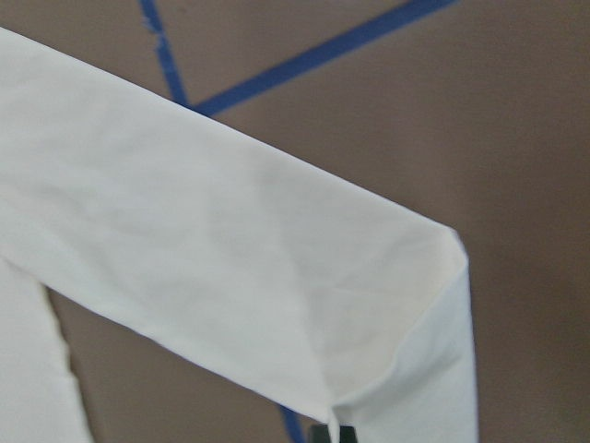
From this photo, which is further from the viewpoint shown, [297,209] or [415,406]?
[297,209]

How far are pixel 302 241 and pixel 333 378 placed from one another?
0.249 feet

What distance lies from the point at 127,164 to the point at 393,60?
0.164 meters

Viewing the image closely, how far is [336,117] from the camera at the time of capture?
0.220m

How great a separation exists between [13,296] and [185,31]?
218 millimetres

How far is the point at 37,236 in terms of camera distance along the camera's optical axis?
282 millimetres

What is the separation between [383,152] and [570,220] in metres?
0.090

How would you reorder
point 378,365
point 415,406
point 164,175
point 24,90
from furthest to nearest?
point 24,90 → point 164,175 → point 378,365 → point 415,406

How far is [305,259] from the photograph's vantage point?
0.234 m

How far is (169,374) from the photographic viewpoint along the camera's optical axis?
268 millimetres

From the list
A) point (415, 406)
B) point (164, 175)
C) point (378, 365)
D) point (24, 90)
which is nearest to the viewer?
point (415, 406)

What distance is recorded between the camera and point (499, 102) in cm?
19.8

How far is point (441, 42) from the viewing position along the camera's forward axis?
20.2 centimetres

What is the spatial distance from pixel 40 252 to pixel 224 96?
165mm

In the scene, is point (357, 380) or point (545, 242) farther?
point (357, 380)

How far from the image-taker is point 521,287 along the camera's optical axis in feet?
0.664

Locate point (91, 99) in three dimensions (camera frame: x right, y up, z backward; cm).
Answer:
(-12.6, 7.4, -26.2)

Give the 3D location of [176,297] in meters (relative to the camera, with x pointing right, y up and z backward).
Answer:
(-0.072, -0.047, -0.258)

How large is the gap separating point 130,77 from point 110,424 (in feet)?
0.739

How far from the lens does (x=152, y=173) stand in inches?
10.00

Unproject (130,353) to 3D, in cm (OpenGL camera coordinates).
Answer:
(-10.7, -8.6, -27.5)

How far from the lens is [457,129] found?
0.669 feet

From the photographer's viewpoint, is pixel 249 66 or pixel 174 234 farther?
pixel 174 234
